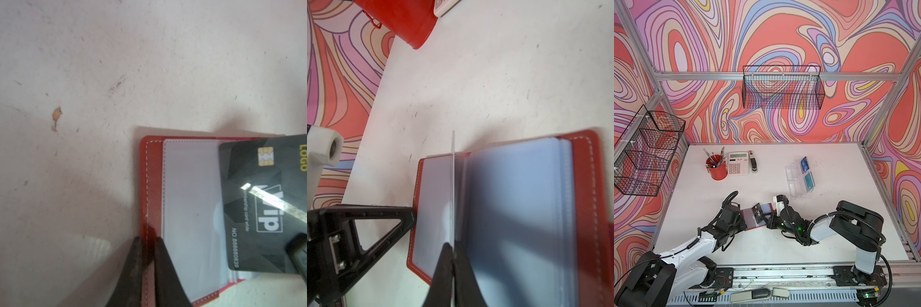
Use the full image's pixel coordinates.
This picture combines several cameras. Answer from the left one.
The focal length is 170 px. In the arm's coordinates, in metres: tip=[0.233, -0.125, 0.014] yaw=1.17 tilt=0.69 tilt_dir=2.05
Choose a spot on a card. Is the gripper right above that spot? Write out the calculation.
Card: at (270, 204)
Spot straight below the gripper: (143, 244)
Offset right in the image ~ 0.080 m
Offset up in the image ~ 0.018 m
Image right, in the arm's axes = (cos(yaw), sin(yaw)) = (cos(1.17), sin(1.17)) = (0.390, 0.921)
Image up, in the arm's axes = (-sin(yaw), cos(yaw)) = (-0.921, 0.390)
Move = offset right * image right + offset up * image up = 0.080 * (0.390, 0.921) + 0.018 * (-0.921, 0.390) = (0.015, 0.081) m
New position = tip + move = (0.233, -0.125) + (0.015, 0.081) = (0.248, -0.044) m
Distance to move = sqrt(0.015**2 + 0.081**2) = 0.082 m
Lined up (within 0.02 m)? 0.082 >= 0.02, so no
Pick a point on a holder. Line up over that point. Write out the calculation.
Holder: at (190, 199)
Spot straight below the gripper: (143, 244)
Offset right in the image ~ 0.028 m
Offset up in the image ~ 0.023 m
Image right, in the arm's axes = (cos(yaw), sin(yaw)) = (cos(1.17), sin(1.17)) = (0.390, 0.921)
Image up, in the arm's axes = (-sin(yaw), cos(yaw)) = (-0.921, 0.390)
Move = offset right * image right + offset up * image up = 0.028 * (0.390, 0.921) + 0.023 * (-0.921, 0.390) = (-0.010, 0.035) m
New position = tip + move = (0.233, -0.125) + (-0.010, 0.035) = (0.223, -0.090) m
Distance to move = sqrt((-0.010)**2 + 0.035**2) = 0.036 m
Lined up before the move (within 0.02 m)? 0.036 >= 0.02, so no
